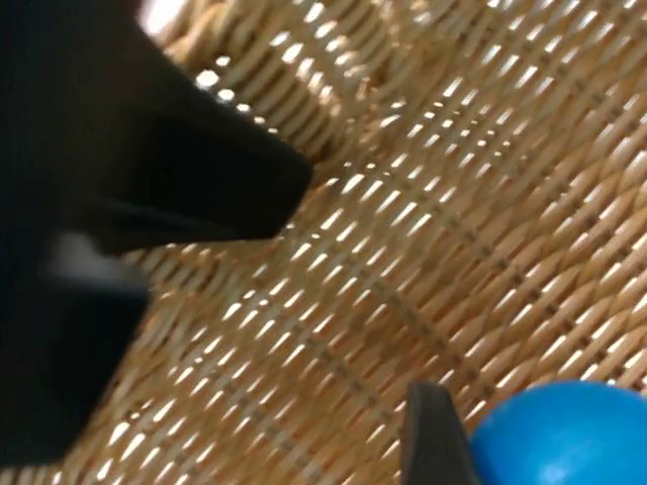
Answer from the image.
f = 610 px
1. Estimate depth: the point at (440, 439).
9.3 cm
